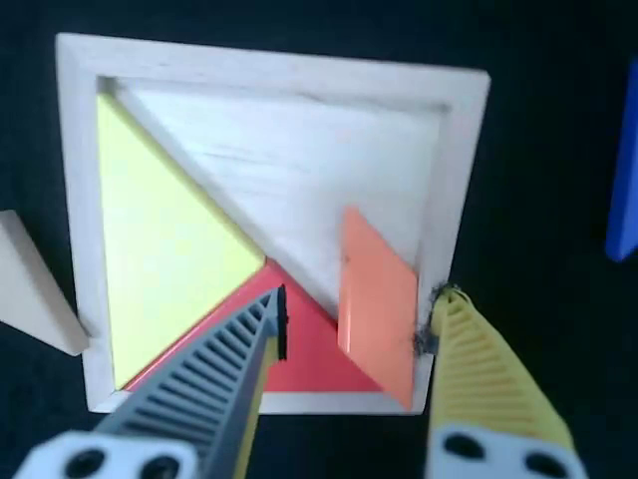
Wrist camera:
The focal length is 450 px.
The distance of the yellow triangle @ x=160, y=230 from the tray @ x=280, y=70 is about 5.9cm.
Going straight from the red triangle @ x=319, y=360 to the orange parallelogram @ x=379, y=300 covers 2.9cm.
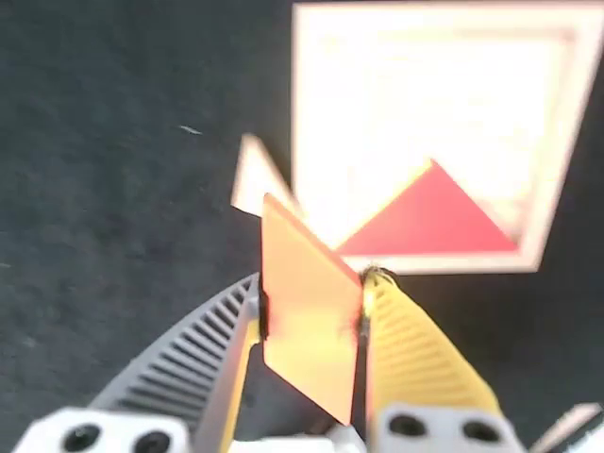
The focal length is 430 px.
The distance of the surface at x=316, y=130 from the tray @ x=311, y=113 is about 0.7cm.
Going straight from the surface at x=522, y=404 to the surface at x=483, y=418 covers 22.2cm.
